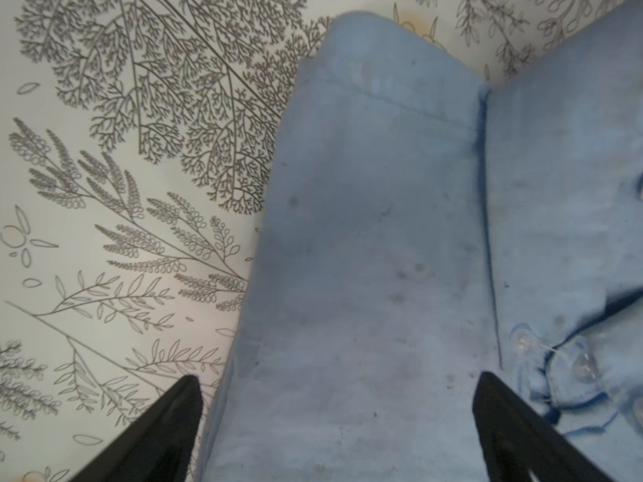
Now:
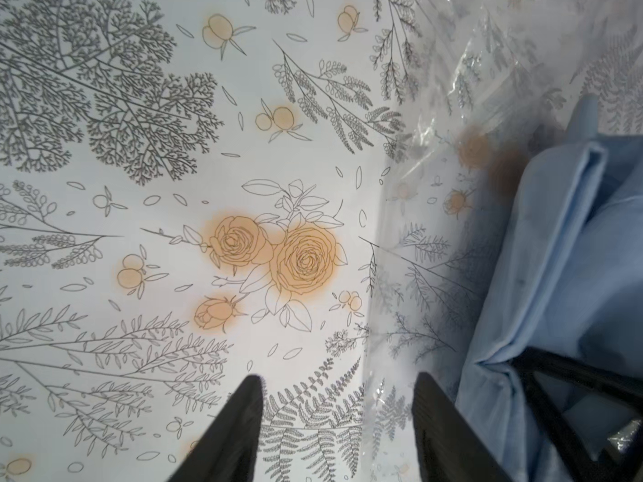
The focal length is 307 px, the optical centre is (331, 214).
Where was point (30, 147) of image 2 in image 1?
[237, 187]
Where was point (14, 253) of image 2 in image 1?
[191, 285]
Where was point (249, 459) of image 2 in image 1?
on the gripper
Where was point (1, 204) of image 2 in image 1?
[196, 236]
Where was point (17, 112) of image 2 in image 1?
[238, 151]
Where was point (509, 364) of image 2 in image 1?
moved
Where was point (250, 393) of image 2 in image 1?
on the gripper
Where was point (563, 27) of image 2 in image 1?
out of view
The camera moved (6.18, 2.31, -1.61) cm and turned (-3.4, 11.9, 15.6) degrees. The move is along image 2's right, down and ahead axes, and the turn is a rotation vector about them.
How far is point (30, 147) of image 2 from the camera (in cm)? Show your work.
In image 1: (237, 187)
Lens distortion: small
Corrected for the turn = (237, 187) rotated by (3.4, -11.9, -15.6) degrees = (154, 203)
Parallax in x = 154 - 30 = 124 px
Pixels from centre = 154 - 331 = -177 px
Depth = (focal length × move right - pixels from centre × move ahead) / parallax = (307 × 6.18 - (-177) × (-1.61)) / 124 = (1897.26 - 284.97) / 124 = 1612.29 / 124 = 13.0 cm
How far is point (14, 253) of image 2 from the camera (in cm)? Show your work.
In image 1: (191, 285)
Lens distortion: small
Corrected for the turn = (191, 285) rotated by (3.4, -11.9, -15.6) degrees = (135, 321)
Parallax in x = 135 - 14 = 121 px
Pixels from centre = 135 - 331 = -196 px
Depth = (focal length × move right - pixels from centre × move ahead) / parallax = (307 × 6.18 - (-196) × (-1.61)) / 121 = (1897.26 - 315.56) / 121 = 1581.7 / 121 = 13.1 cm
